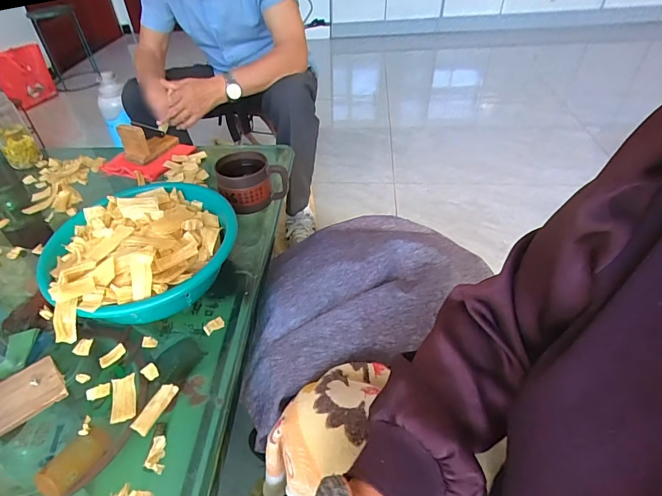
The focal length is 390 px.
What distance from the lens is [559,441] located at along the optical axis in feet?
0.749

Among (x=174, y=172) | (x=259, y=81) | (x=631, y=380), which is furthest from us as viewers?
(x=259, y=81)

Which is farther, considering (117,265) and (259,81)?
(259,81)

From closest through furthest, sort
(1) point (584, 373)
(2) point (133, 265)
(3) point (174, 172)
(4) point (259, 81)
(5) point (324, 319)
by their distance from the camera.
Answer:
(1) point (584, 373), (2) point (133, 265), (5) point (324, 319), (3) point (174, 172), (4) point (259, 81)

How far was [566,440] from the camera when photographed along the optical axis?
0.737ft

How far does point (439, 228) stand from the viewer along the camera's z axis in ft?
4.602

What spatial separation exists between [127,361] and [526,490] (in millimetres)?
782

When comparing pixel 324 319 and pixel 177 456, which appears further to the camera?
pixel 177 456

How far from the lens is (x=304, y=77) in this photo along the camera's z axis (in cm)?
106.8

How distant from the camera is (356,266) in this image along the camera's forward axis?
618 mm

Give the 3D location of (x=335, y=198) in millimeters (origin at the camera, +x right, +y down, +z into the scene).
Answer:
(13, -201, 1619)

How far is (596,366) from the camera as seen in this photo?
22.4 cm

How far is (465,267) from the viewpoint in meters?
0.637

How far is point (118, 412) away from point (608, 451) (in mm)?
442

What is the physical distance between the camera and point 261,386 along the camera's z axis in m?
0.542

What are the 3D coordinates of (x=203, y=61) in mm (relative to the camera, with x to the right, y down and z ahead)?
(-425, -622, 1279)

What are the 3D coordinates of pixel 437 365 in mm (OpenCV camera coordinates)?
(84, 94, 328)

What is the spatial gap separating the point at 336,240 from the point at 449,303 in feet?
1.110

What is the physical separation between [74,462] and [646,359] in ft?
2.444

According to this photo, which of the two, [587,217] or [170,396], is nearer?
[587,217]

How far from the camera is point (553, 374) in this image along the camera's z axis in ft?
0.816

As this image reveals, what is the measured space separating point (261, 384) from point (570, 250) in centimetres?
42.2

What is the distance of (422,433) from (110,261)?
1.300 ft
